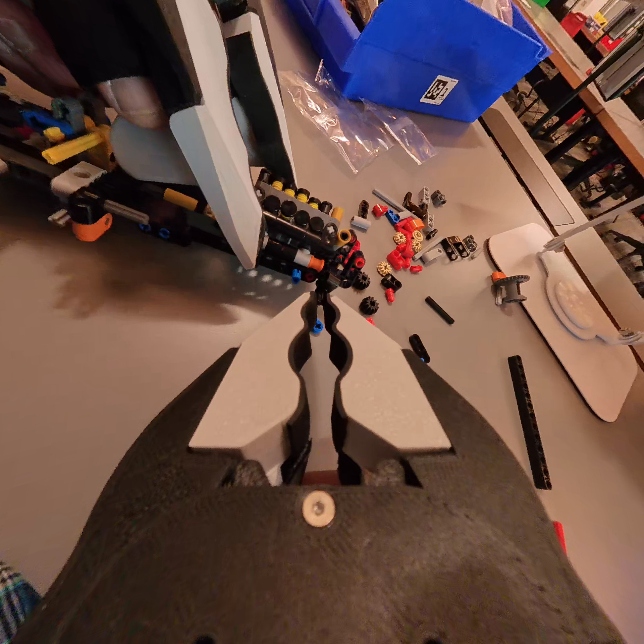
what is distance of point 58,372 to the camera
Measure in inches. A rough figure will do.

5 inches from the camera.

what is distance of point 576,192 to the camera
Measure in inches. A rough figure will do.

121 inches from the camera.

what is distance of point 167,84 to the camera
Measure in inches. A rough figure will do.

4 inches from the camera.

what is distance of point 372,392 to the camera
Measure in inches. A rough figure will do.

3 inches from the camera.

what is distance of point 498,70 to the camera
Measure in inches. A rough figure will do.

13 inches from the camera.

